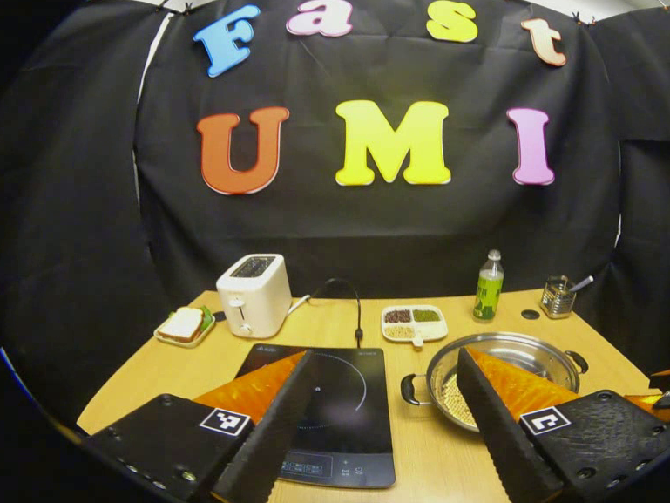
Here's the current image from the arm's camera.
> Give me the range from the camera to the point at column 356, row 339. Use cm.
It's about 57.8 centimeters away.
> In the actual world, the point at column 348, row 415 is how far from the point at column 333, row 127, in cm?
Best guess: 74.6 centimeters.
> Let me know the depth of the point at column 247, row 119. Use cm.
The camera is 70.9 centimeters from the point at column 247, row 119.
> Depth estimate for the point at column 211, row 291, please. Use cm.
82.9 centimeters, roughly.
